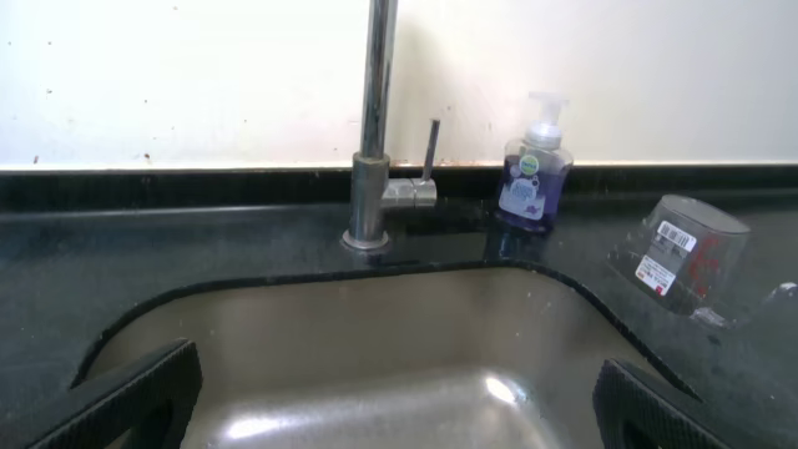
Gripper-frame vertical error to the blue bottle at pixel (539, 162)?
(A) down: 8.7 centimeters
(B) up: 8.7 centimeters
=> (A)
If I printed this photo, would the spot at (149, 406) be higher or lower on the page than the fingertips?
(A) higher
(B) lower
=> (B)
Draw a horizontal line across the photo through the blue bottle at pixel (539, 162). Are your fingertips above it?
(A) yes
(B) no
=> (B)
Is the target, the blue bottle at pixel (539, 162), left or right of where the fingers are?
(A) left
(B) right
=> (B)
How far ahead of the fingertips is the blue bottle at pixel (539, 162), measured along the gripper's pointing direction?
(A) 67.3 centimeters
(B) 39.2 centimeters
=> (B)
